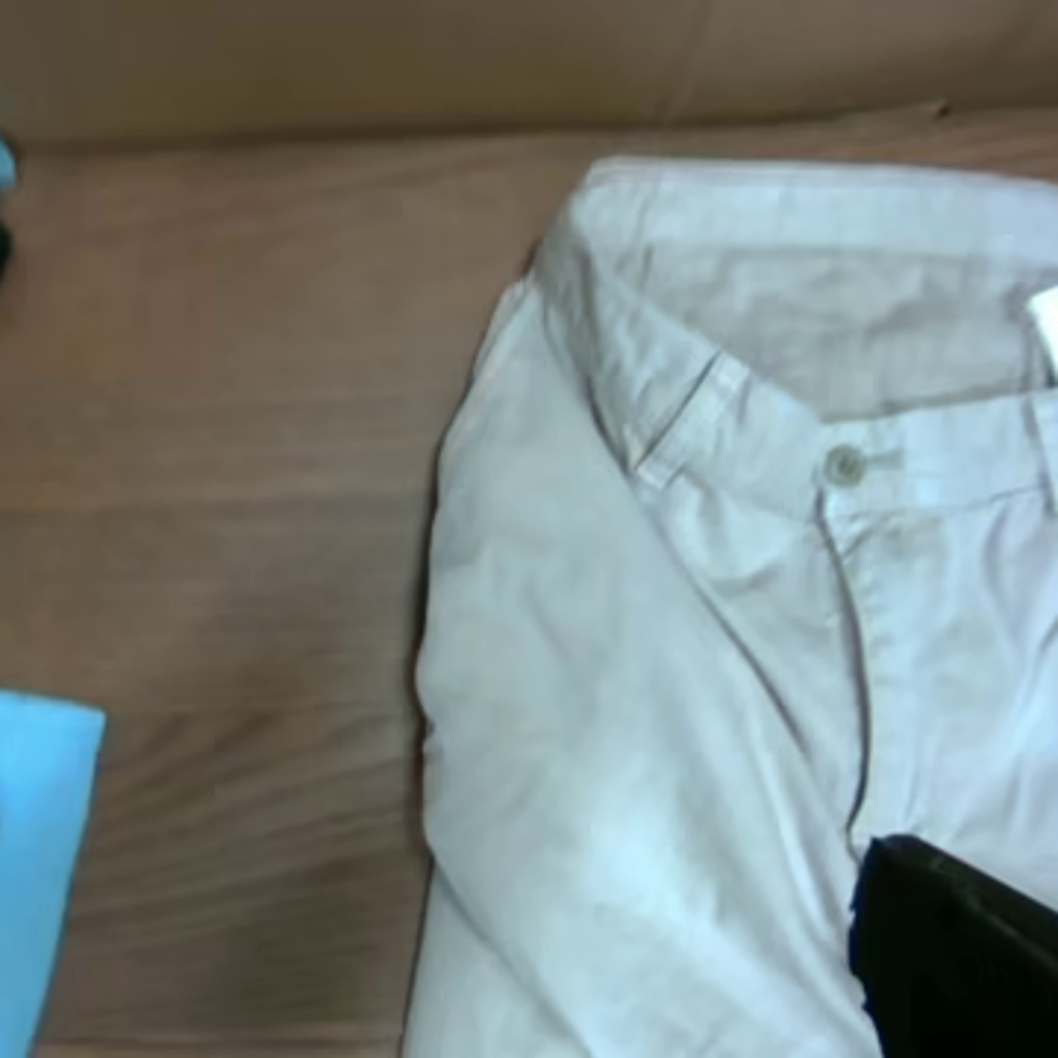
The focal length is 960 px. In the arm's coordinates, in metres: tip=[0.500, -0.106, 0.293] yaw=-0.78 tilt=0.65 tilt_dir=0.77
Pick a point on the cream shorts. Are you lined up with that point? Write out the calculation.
Cream shorts: at (877, 586)
Going straight down, the gripper lands at: (394, 757)
Gap right in the image: about 0.200 m
Gap up in the image: about 0.070 m
Image right, in the arm's axes = (cos(yaw), sin(yaw)) = (cos(-0.78), sin(-0.78)) = (0.711, -0.703)
Image up, in the arm's axes = (-sin(yaw), cos(yaw)) = (0.703, 0.711)
Move = gap right * image right + gap up * image up = 0.200 * (0.711, -0.703) + 0.070 * (0.703, 0.711) = (0.191, -0.091) m
New position = tip + move = (0.500, -0.106) + (0.191, -0.091) = (0.691, -0.197) m
Length of the move = sqrt(0.191^2 + (-0.091)^2) = 0.212 m
Lined up (within 0.02 m)? 0.212 >= 0.02, so no
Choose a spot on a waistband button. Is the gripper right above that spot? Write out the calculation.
Waistband button: at (844, 468)
Going straight down, the gripper lands at: (394, 757)
Gap right in the image: about 0.191 m
Gap up in the image: about 0.120 m
Image right, in the arm's axes = (cos(yaw), sin(yaw)) = (cos(-0.78), sin(-0.78)) = (0.711, -0.703)
Image up, in the arm's axes = (-sin(yaw), cos(yaw)) = (0.703, 0.711)
Move = gap right * image right + gap up * image up = 0.191 * (0.711, -0.703) + 0.120 * (0.703, 0.711) = (0.220, -0.049) m
New position = tip + move = (0.500, -0.106) + (0.220, -0.049) = (0.720, -0.155) m
Length of the move = sqrt(0.220^2 + (-0.049)^2) = 0.225 m
Lined up (within 0.02 m)? 0.225 >= 0.02, so no
